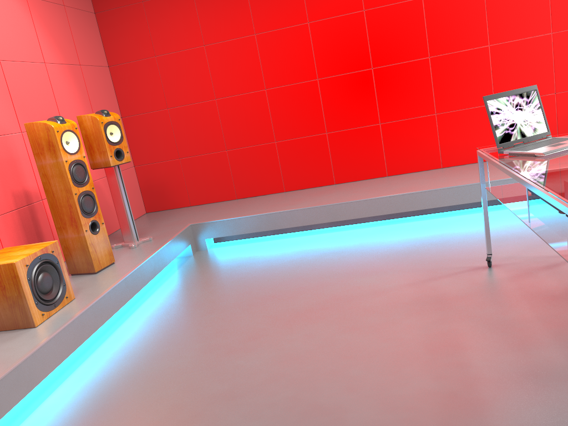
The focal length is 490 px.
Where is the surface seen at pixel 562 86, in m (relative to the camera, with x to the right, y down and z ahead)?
(2.39, -1.09, 4.22)

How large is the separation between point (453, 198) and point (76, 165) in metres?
2.74

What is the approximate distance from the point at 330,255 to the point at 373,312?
3.30ft

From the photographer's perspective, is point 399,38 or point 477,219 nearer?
point 477,219

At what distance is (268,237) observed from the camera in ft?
14.1

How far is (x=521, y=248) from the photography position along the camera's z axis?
3003mm

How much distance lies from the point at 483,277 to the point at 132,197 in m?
3.46

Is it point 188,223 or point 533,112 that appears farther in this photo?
point 188,223

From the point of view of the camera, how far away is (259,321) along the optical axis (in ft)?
8.80

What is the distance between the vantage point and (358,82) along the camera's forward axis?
4479 mm

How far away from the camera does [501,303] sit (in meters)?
2.38

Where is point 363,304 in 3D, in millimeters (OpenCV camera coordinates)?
(429, 494, 2649)

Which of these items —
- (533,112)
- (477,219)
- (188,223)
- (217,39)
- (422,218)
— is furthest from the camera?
(217,39)

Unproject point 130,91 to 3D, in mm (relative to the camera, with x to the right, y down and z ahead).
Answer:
(-1511, -1199, 4845)

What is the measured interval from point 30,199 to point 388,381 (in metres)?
2.81

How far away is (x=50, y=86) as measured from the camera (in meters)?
3.89

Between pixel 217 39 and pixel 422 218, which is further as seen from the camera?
pixel 217 39

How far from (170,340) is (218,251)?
1.55 m

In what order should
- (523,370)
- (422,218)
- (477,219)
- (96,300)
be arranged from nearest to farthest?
(523,370), (96,300), (477,219), (422,218)

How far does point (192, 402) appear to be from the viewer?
2.05 metres

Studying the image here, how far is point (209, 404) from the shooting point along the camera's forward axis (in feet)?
6.61

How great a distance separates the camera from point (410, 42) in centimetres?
432

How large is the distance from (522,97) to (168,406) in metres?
2.20
